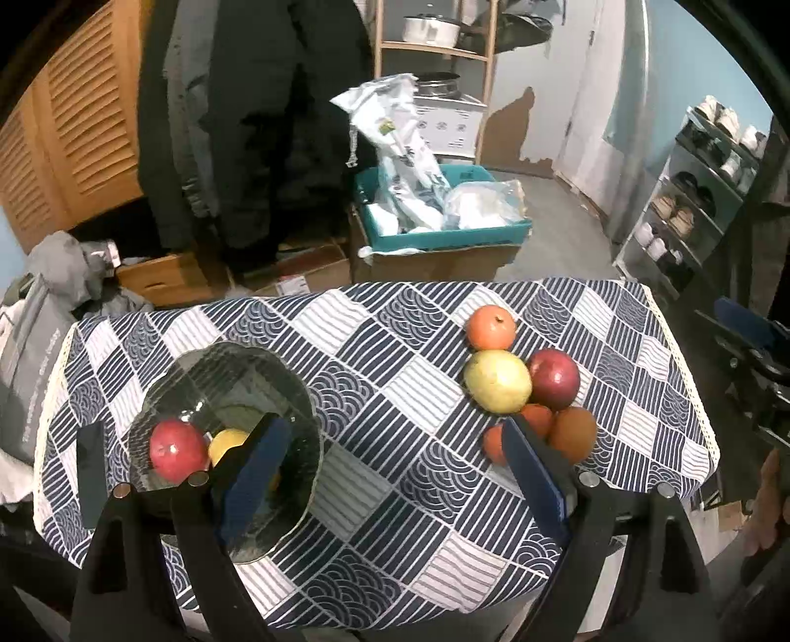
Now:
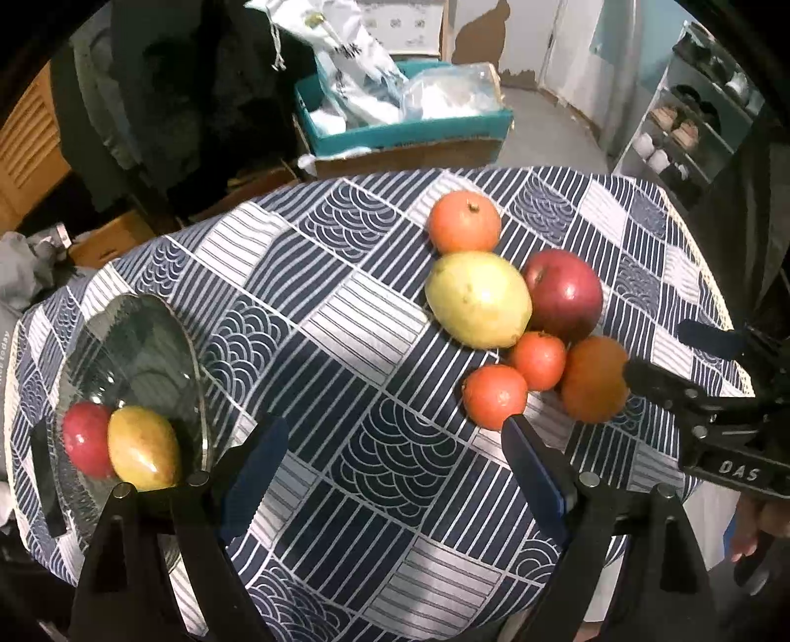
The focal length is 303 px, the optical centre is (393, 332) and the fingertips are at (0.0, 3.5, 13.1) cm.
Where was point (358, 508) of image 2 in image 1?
[414, 510]
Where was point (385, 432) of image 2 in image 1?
[433, 463]
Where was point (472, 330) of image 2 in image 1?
[493, 401]
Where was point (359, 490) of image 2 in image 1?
[416, 498]
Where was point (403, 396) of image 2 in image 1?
[446, 441]
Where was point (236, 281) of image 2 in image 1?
[328, 350]
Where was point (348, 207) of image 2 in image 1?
[411, 307]
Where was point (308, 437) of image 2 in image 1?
[385, 462]
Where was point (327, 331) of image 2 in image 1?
[399, 395]
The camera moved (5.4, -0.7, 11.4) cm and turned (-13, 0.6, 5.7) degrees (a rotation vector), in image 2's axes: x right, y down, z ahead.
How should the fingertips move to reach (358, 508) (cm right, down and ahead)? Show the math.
Match in image 1: (414, 510)
Lens distortion: too large to triangulate
Estimated depth ≈ 16.8 cm
Right of the camera ≈ -2.2 cm
Down from the camera ≈ 11.1 cm
Offset = (right, down, depth) − fingertips = (-2.2, 11.1, 16.8) − (0.0, 3.5, 13.1) = (-2.2, 7.6, 3.7) cm
If I closed now, would that point be between the fingertips? no
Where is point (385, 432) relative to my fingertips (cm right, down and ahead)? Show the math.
Match in image 1: (433, 463)
Lens distortion: too large to triangulate
Estimated depth ≈ 19.7 cm
Right of the camera ≈ -0.5 cm
Down from the camera ≈ 6.7 cm
Offset = (right, down, depth) − fingertips = (-0.5, 6.7, 19.7) − (0.0, 3.5, 13.1) = (-0.5, 3.2, 6.6) cm
If I closed now, would that point be between the fingertips? no
